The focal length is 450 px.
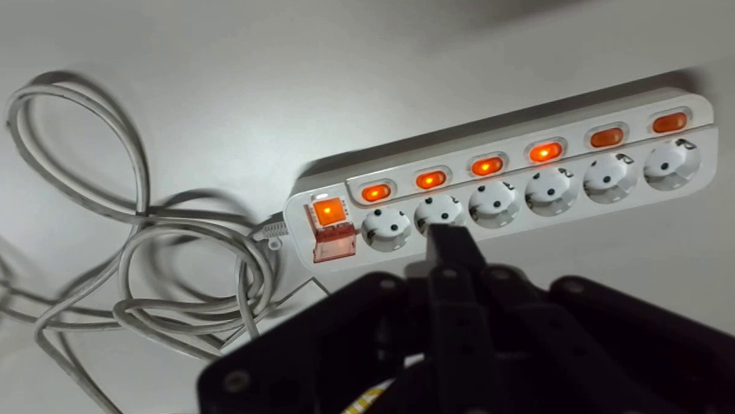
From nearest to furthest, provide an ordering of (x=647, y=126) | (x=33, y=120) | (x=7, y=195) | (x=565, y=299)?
(x=565, y=299)
(x=647, y=126)
(x=33, y=120)
(x=7, y=195)

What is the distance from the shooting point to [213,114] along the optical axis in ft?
1.165

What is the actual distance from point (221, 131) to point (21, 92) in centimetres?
14.2

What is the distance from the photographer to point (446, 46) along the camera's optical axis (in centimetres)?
32.8

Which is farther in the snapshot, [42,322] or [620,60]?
[42,322]

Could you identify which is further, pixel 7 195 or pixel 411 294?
pixel 7 195

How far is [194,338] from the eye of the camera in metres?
0.443

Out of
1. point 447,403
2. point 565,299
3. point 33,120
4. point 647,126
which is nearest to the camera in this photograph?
point 447,403

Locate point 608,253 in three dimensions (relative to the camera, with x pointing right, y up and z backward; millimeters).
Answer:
(214, -41, -397)

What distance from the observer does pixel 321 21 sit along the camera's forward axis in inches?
12.71

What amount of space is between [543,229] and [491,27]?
17.5cm

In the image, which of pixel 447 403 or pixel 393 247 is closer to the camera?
pixel 447 403

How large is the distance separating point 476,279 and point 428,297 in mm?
19

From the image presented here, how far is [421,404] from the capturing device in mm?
83

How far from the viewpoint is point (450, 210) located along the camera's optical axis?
353mm

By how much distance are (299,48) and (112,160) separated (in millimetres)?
184

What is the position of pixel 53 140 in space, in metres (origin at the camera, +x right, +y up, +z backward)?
(-0.256, 0.054, -0.367)

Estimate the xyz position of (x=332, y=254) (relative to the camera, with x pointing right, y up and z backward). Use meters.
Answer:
(-0.027, -0.037, -0.346)

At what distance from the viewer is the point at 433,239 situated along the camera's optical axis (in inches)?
6.23

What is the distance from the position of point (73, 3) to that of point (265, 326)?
30.8 cm

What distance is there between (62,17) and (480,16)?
0.302 metres

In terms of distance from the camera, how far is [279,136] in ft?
1.185

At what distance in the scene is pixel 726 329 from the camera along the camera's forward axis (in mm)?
430
